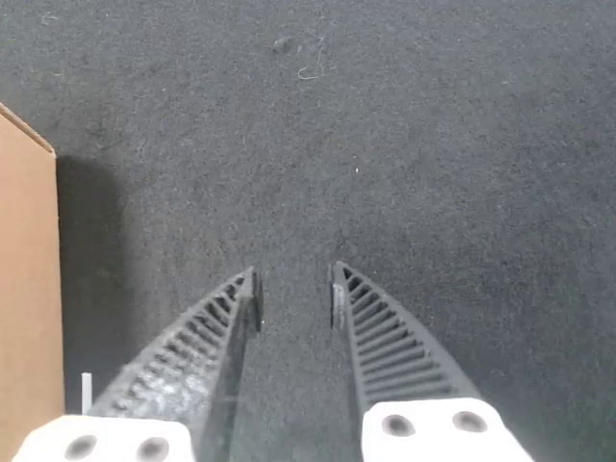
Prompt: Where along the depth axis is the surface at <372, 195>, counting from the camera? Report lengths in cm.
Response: around 21.0 centimetres

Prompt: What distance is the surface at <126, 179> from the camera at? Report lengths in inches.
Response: around 8.8 inches

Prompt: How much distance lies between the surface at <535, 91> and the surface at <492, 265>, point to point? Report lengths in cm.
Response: around 9.3 centimetres

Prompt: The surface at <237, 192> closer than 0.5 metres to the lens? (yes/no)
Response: yes

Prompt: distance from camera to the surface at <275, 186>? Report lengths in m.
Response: around 0.214 metres

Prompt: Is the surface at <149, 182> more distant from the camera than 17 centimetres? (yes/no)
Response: yes

